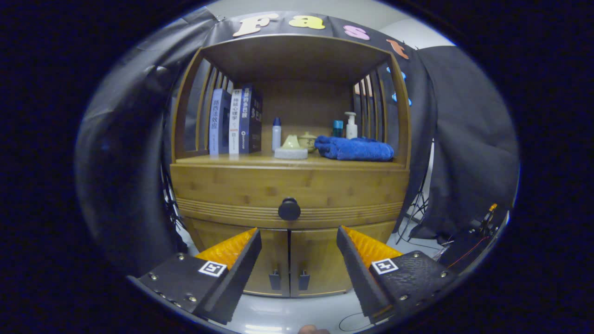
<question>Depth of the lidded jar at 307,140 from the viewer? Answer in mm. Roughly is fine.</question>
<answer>approx. 495mm</answer>
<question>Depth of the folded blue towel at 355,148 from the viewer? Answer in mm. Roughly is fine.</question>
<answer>approx. 313mm</answer>
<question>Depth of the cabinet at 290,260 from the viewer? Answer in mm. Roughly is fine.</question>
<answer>approx. 334mm</answer>
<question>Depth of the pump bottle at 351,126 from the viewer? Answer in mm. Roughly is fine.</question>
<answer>approx. 523mm</answer>
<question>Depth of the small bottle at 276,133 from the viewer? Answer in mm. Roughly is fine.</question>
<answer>approx. 502mm</answer>
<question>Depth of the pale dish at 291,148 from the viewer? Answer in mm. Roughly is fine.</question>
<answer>approx. 315mm</answer>
